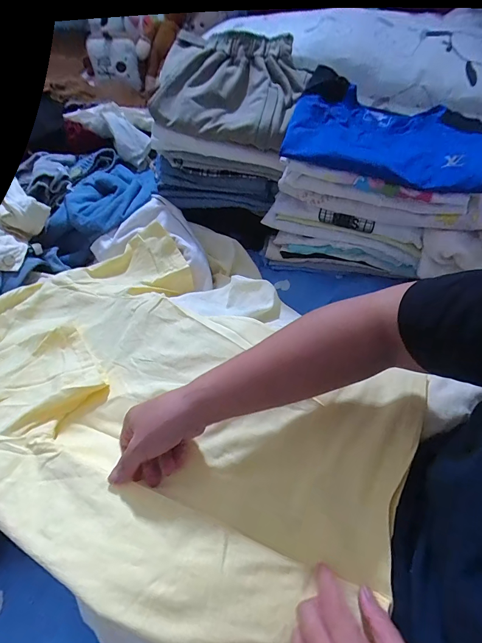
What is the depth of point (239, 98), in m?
0.532
